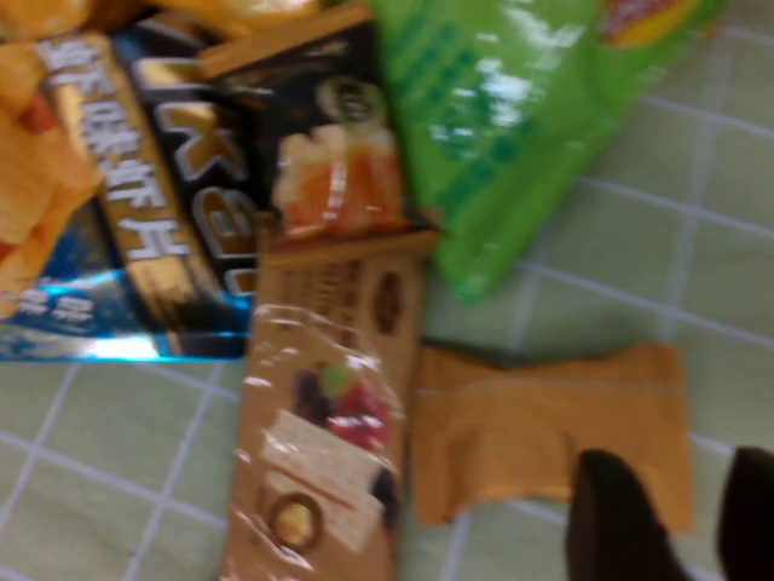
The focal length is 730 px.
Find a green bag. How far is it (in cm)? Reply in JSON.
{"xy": [512, 90], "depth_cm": 22.7}
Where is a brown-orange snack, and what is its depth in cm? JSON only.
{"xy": [498, 435], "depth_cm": 23.4}
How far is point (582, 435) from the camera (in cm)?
23.5
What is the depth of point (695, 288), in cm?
26.5
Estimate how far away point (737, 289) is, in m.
0.265
